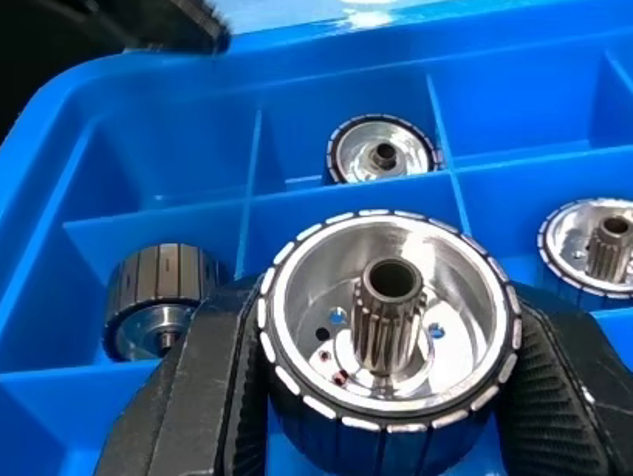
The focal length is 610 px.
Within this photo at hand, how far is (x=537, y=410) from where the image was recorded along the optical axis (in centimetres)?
7.5

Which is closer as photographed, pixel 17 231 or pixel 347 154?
pixel 17 231

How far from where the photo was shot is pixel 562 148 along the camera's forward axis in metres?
0.187

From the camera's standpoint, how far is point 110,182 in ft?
0.589

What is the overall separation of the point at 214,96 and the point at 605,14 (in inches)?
4.41

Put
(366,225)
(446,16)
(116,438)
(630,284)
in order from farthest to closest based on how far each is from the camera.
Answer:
(446,16) → (630,284) → (366,225) → (116,438)

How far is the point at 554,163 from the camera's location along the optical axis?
14.9 centimetres

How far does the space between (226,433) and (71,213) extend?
0.116 m

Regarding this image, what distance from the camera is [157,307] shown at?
13.7 cm

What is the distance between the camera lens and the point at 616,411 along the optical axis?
64mm

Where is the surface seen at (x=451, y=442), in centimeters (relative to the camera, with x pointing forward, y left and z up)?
(7.4, -1.6, -2.5)

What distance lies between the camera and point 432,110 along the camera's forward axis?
0.182 meters

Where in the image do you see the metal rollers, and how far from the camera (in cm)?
(384, 338), 7.6 cm

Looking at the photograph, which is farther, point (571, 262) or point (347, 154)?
point (347, 154)

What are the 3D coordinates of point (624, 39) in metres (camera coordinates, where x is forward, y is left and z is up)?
(0.172, -0.087, 0.056)

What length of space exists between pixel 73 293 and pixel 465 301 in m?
0.109

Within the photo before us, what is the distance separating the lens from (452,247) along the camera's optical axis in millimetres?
82

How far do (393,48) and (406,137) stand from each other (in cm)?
2.5
